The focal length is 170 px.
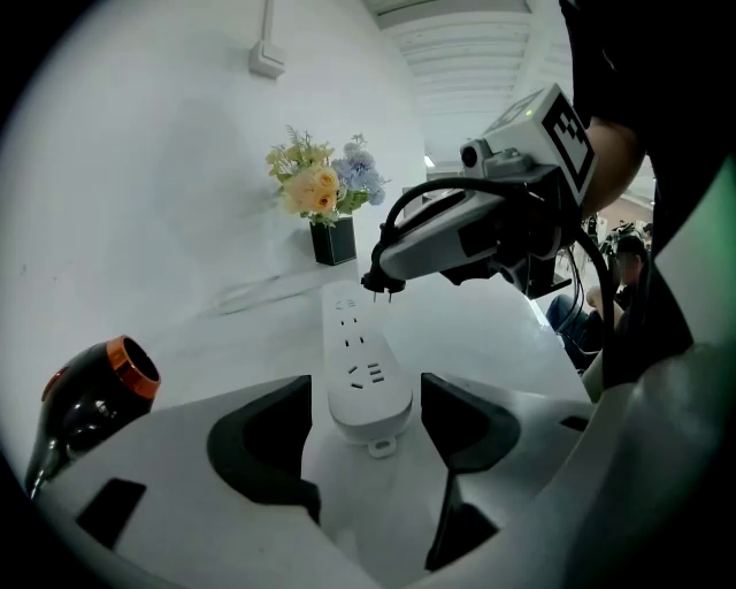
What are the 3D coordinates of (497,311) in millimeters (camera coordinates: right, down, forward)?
(196, 26, 229)

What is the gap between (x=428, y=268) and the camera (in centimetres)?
10.9

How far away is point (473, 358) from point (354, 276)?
282mm

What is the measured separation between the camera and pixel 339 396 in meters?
0.098

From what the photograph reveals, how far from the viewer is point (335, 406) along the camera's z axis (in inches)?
3.60

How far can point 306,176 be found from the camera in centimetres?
25.7

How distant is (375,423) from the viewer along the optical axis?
0.274 ft

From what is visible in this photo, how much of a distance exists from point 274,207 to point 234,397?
0.451 metres

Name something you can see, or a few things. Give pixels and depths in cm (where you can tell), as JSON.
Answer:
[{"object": "hair dryer", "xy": [97, 397]}, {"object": "plug", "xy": [380, 284], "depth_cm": 12.8}]

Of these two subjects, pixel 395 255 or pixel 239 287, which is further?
pixel 239 287

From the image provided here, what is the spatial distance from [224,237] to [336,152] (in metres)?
0.491

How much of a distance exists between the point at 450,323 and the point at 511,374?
0.096 metres

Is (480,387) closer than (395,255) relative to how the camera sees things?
Yes

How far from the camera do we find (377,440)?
0.090 metres

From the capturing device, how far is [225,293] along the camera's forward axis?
0.307m

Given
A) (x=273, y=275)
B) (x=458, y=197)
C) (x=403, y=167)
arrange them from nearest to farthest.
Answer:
1. (x=458, y=197)
2. (x=273, y=275)
3. (x=403, y=167)

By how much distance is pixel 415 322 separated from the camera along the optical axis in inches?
8.72

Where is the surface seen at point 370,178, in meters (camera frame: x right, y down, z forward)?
(0.004, -0.249, 0.335)
